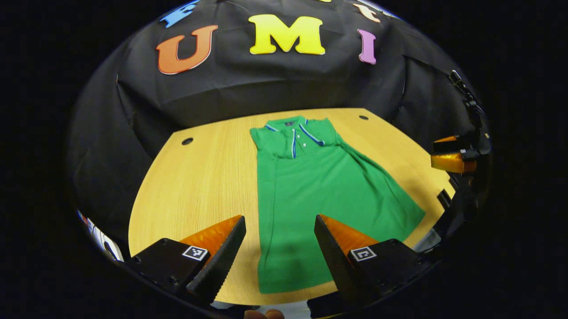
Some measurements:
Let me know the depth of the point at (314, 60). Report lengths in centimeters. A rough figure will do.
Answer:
49 cm.
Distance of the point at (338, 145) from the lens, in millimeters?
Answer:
401 mm.
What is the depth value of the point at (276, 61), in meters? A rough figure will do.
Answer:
0.47 m.
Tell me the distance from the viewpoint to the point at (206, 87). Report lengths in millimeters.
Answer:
476 mm.
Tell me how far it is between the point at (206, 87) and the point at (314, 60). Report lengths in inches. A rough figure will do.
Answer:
19 in.
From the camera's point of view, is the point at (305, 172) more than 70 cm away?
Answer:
No.
